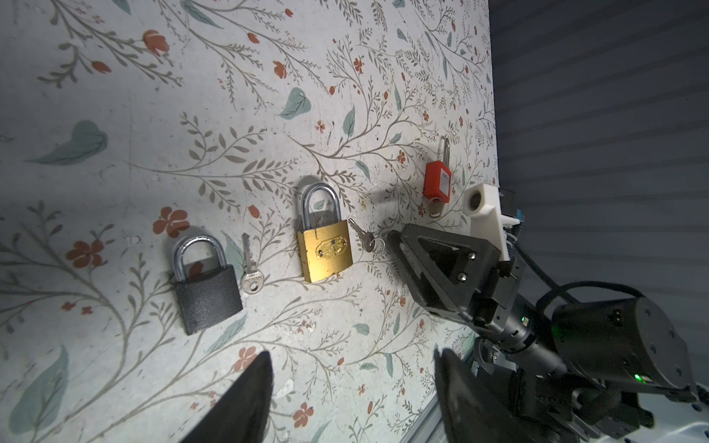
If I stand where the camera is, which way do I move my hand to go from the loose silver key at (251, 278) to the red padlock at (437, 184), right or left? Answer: Right.
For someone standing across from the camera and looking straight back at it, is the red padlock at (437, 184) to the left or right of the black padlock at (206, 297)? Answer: Left.
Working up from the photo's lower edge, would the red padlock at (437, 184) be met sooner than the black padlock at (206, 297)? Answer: No.
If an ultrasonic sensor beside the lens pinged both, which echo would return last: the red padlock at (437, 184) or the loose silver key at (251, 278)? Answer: The red padlock.
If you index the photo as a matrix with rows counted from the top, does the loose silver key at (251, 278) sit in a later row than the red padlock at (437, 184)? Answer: Yes.
